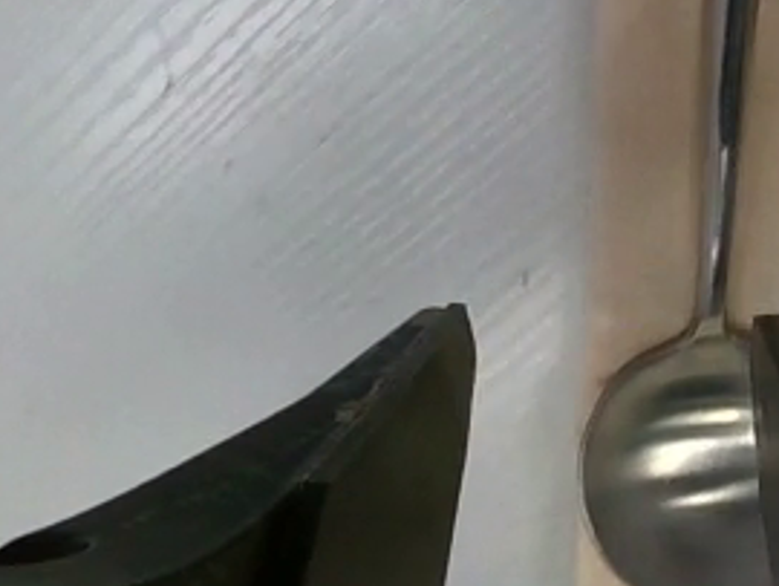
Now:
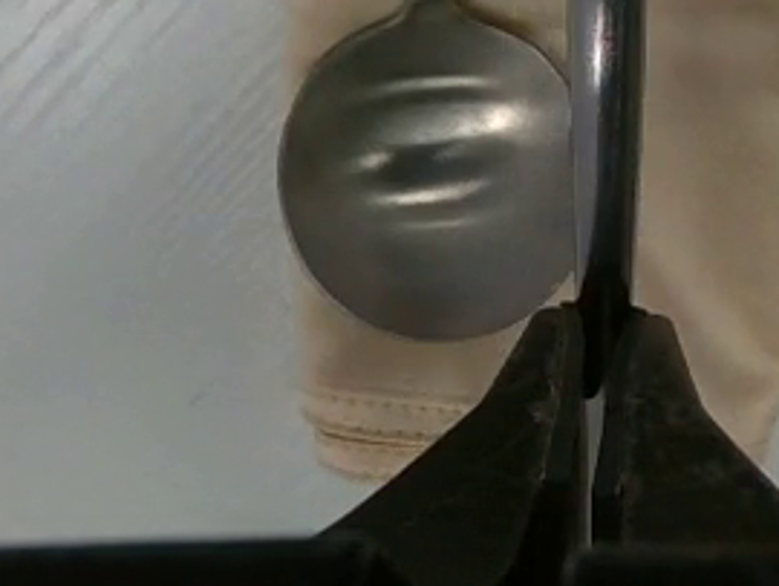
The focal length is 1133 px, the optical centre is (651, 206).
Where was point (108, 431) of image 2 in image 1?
out of view
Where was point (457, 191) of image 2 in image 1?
[724, 492]
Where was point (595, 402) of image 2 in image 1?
on the gripper
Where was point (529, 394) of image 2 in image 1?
on the gripper
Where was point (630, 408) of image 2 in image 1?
on the gripper
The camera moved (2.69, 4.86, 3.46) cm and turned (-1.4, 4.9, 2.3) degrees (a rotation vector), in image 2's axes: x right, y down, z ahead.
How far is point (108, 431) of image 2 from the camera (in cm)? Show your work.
In image 1: out of view, so can't triangulate
Estimated depth ~ 21.3 cm
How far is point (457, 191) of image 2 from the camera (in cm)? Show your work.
In image 1: (724, 492)
Lens distortion: small
Corrected for the turn = (724, 492) rotated by (1.4, -4.9, -2.3) degrees = (638, 461)
Parallax in y = 461 - 191 = 270 px
Pixels from centre = 461 - 206 = 255 px
Depth = (focal length * move down - pixels from centre * move ahead) / parallax = (1133 * 4.86 - 255 * 3.46) / 270 = (5506.38 - 882.3) / 270 = 4624.08 / 270 = 17.1 cm
